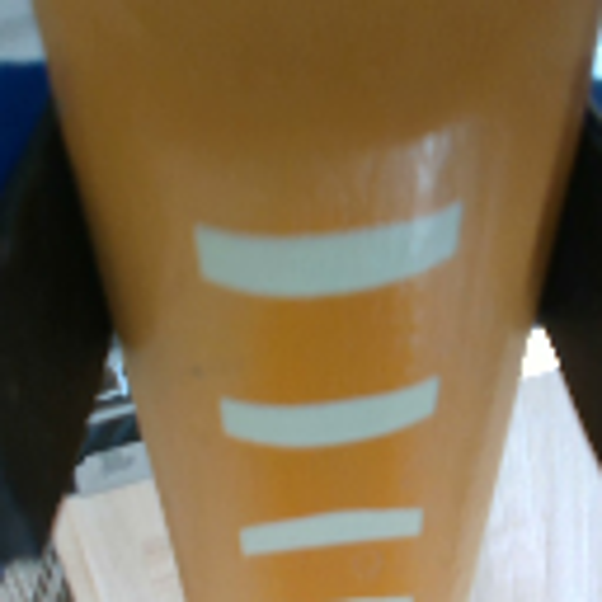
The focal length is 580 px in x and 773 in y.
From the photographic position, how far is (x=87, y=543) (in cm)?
34.6

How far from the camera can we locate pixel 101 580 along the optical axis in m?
0.357

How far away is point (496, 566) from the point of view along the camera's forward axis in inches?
13.69

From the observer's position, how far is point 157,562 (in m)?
0.353

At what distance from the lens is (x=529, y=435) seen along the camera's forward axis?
31.6 cm

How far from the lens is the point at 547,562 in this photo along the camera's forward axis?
34.6cm

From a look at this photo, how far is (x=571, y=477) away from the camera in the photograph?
0.326 m

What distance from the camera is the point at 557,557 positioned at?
1.132 ft

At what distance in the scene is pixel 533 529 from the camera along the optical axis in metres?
0.338
